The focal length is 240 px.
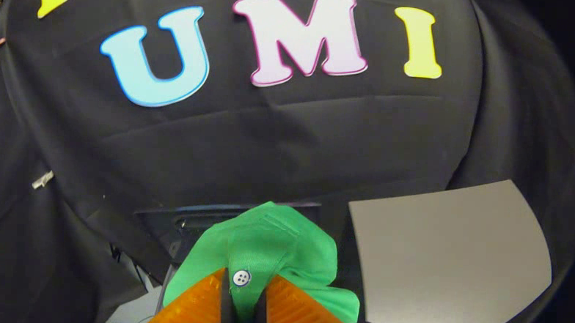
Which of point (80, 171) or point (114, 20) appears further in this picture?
point (80, 171)

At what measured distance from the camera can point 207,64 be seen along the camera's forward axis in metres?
0.548

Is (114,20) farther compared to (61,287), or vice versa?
(61,287)

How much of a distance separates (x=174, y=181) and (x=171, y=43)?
504 millimetres

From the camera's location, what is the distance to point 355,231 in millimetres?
323

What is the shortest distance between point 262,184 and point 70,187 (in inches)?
29.09

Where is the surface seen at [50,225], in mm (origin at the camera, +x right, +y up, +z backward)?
(-892, -272, -548)

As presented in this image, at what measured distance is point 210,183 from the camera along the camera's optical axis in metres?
0.761

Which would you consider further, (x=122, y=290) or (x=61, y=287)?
(x=122, y=290)

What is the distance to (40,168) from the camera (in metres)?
0.520

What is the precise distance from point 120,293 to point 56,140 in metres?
0.971

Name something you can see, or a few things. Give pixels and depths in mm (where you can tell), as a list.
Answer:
- large grey panel (445, 268)
- black cloth wall (240, 143): 691 mm
- small white button (241, 277): 114 mm
- green garment (276, 246)

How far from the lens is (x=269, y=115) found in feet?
2.133

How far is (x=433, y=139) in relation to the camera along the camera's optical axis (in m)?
0.735

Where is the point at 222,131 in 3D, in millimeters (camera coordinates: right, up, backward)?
(-182, 100, -662)

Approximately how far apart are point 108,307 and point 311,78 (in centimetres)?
152.7

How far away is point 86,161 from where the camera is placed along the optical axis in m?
0.631

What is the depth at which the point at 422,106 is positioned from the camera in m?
0.655
